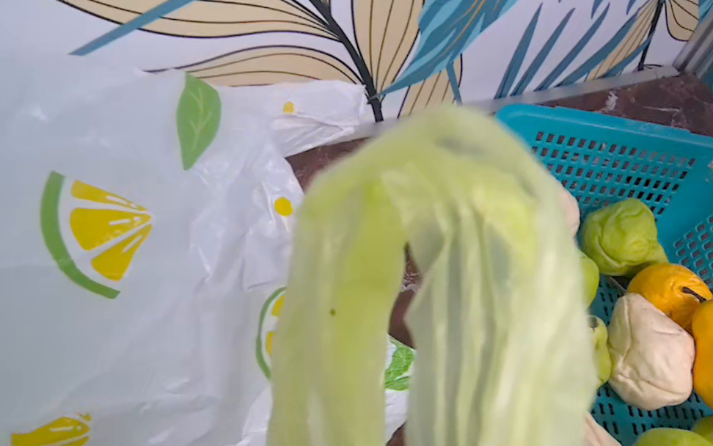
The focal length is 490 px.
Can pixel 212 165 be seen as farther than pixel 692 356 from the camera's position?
No

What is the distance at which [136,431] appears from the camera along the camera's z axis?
246 mm

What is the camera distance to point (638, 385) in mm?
353

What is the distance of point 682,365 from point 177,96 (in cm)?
38.7

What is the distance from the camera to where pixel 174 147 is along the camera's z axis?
0.960 ft

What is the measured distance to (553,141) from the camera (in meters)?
0.450

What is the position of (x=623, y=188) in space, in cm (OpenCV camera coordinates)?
(27.2, -3.2, 48.1)

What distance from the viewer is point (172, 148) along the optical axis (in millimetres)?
292

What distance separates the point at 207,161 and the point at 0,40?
20.4cm

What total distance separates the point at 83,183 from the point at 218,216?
0.218ft

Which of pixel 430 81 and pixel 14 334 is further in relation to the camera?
pixel 430 81

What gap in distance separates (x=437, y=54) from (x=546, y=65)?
0.180 metres

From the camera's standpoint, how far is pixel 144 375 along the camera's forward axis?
0.853 ft

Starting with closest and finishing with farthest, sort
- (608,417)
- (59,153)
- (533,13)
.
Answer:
(59,153)
(608,417)
(533,13)

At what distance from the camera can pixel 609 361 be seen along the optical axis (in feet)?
1.212

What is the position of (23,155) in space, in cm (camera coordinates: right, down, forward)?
(-15.9, -2.8, 26.7)

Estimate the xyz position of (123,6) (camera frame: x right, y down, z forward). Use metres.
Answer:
(-0.166, -0.144, 0.406)

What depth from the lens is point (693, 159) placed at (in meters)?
0.457

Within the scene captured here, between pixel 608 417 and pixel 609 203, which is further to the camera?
pixel 609 203

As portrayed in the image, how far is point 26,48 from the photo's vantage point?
40.0cm

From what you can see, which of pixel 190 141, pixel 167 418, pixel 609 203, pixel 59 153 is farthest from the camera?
pixel 609 203

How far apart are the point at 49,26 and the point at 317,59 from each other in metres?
0.209

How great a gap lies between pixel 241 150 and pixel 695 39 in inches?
29.79
